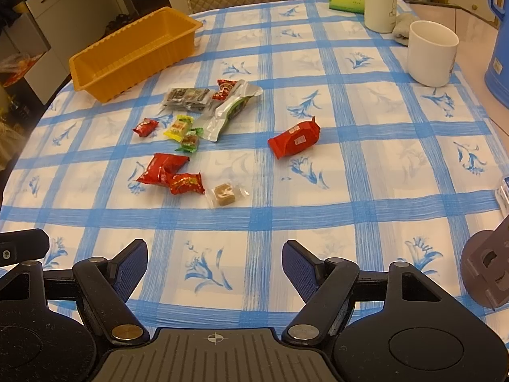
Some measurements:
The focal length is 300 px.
If y increases upward from the bottom of the image, is the y of the red pouch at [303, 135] minus the y of the white cup positive or negative?
(a) negative (b) positive
a
If the white cup and the red pouch were both pushed rightward across the camera's view, which of the white cup or the red pouch would be in the lead?
(a) the red pouch (b) the white cup
b
If the red pouch and the white cup traded places in a tray, with the red pouch moving to where the white cup is, which way in the image would the red pouch move, left or right?
(a) left (b) right
b
